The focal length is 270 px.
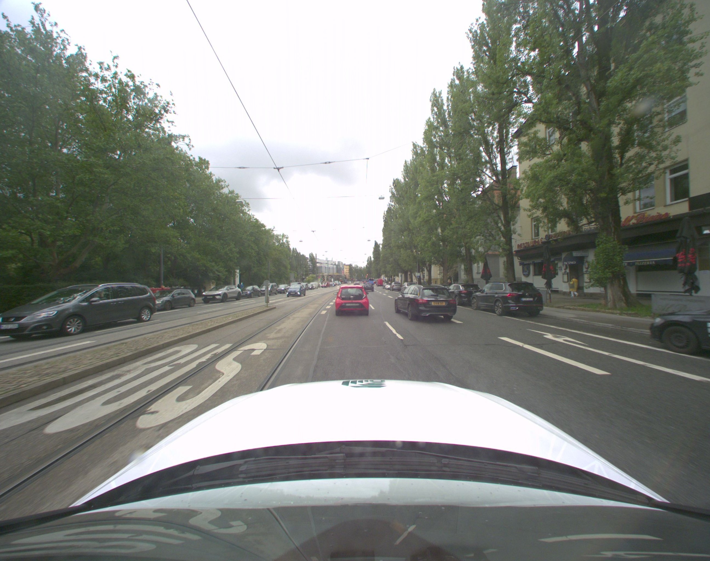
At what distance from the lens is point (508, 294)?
12110mm

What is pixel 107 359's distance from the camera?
503cm

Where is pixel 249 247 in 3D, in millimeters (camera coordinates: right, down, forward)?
(-19992, -5551, 48049)

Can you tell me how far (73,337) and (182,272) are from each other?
3812cm

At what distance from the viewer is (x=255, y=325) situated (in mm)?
10134

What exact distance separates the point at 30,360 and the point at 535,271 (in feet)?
113

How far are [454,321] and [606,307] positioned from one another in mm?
8539

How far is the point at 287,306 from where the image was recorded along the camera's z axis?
60.0 ft

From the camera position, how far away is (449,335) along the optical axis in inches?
307

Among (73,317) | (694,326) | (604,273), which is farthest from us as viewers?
(604,273)

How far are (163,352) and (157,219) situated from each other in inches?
841

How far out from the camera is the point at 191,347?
643cm

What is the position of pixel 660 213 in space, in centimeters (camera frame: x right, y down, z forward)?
(1731, -374, 1531)

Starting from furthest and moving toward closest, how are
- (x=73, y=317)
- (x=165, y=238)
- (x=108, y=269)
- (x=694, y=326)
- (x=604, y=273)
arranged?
(x=108, y=269) > (x=165, y=238) > (x=604, y=273) > (x=73, y=317) > (x=694, y=326)

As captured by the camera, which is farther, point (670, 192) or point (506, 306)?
point (670, 192)

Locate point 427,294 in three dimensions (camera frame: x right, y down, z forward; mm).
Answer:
(2499, 556, 9855)

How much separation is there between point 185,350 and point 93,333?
18.7 feet

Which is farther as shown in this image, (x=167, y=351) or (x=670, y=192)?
(x=670, y=192)

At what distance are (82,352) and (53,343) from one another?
310 cm

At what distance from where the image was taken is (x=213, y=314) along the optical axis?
1397 cm

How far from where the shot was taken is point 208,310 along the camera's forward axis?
16.9m

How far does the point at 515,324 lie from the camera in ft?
33.0

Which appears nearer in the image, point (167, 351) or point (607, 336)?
point (167, 351)
